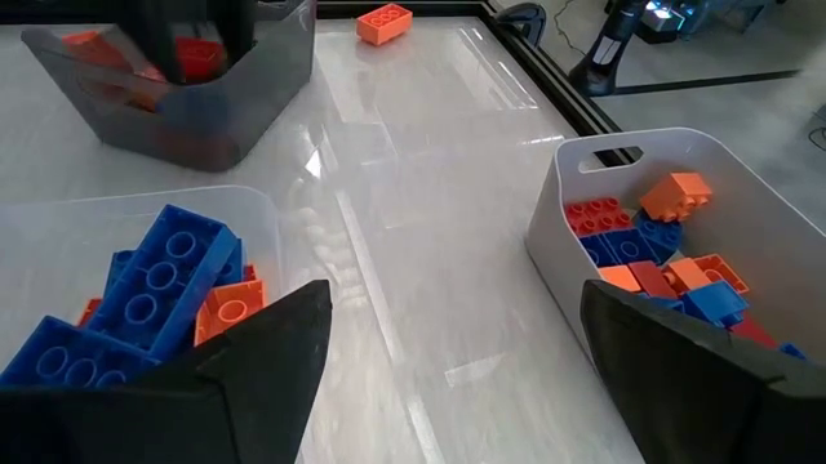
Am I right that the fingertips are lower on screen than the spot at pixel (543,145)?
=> Yep.
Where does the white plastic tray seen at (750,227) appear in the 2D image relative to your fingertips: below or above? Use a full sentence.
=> The white plastic tray seen at (750,227) appears above the fingertips in the 2D image.
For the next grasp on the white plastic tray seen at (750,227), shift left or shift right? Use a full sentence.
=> To reach the white plastic tray seen at (750,227), the hand has to go right.
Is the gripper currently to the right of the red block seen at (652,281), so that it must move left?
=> nope
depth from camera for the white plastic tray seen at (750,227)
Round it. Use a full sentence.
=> In camera coordinates, the white plastic tray seen at (750,227) has a depth of 28 centimetres.
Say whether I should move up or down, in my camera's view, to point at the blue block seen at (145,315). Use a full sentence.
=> In the wrist camera frame, the gripper points at the blue block seen at (145,315) by going down.
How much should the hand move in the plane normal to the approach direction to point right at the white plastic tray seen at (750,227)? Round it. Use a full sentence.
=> It's 22 centimetres to the right and 4 centimetres down in the gripper's frame.
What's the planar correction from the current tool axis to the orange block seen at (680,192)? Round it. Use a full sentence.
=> It's 18 centimetres to the right and 2 centimetres down in the gripper's frame.
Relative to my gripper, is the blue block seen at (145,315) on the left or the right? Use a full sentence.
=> From the hand's current position, the blue block seen at (145,315) is to the left.
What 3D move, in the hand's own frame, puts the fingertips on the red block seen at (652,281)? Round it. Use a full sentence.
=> It's 14 centimetres to the right, 7 centimetres down and 15 centimetres forward in the gripper's frame.
